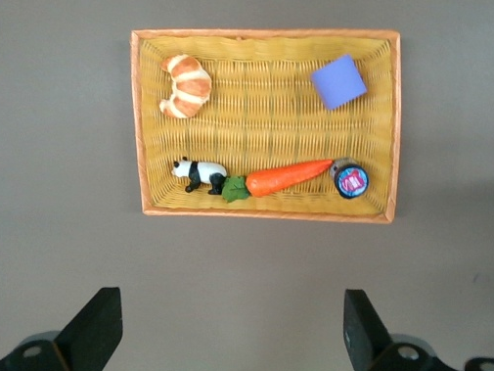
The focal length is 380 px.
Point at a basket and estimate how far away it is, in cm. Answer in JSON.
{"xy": [265, 117], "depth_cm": 62.7}
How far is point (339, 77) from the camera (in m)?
0.54
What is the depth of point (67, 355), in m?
0.11
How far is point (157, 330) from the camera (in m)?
0.71
